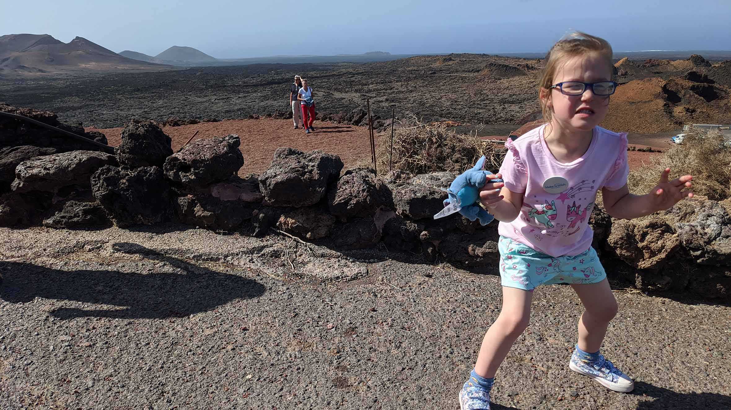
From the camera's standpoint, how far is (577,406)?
7.16 ft

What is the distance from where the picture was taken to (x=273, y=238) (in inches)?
152

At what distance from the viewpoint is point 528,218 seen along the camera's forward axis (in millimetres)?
2027

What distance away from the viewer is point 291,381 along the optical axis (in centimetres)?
237

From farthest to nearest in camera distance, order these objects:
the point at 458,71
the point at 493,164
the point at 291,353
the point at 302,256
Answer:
the point at 458,71 → the point at 493,164 → the point at 302,256 → the point at 291,353

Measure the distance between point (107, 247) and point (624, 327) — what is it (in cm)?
360

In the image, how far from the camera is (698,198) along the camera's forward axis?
3.48 meters

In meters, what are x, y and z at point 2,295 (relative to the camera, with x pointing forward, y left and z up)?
(3.26, 2.35, -0.58)

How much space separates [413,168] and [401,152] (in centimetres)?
24

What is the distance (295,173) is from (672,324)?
8.46 feet

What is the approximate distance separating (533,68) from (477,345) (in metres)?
32.1

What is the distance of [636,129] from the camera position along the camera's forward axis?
11578 mm

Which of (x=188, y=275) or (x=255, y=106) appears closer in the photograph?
(x=188, y=275)

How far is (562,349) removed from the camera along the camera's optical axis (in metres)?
2.56

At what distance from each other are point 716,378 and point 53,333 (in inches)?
133

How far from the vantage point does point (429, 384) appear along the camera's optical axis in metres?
2.32

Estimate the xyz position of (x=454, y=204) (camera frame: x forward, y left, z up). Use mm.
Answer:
(1854, -326, 1)

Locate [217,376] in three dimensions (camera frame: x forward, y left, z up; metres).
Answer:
(2.42, 0.71, -0.82)

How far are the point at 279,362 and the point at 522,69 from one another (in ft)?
103

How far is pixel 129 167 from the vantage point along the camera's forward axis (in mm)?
4340

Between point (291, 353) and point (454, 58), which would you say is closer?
point (291, 353)

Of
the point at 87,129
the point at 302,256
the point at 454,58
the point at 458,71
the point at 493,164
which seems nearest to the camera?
the point at 302,256

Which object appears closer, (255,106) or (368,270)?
(368,270)
